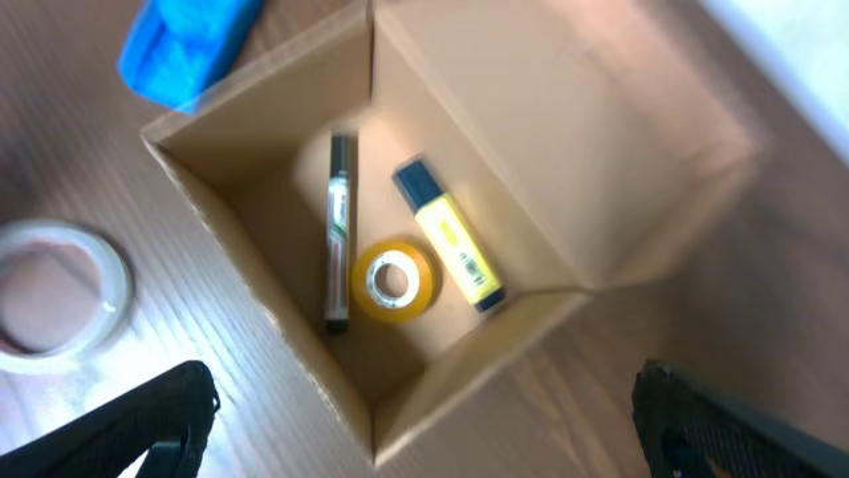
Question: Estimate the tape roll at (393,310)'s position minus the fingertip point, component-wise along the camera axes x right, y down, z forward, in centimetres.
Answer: (-1.8, 1.4, 19.6)

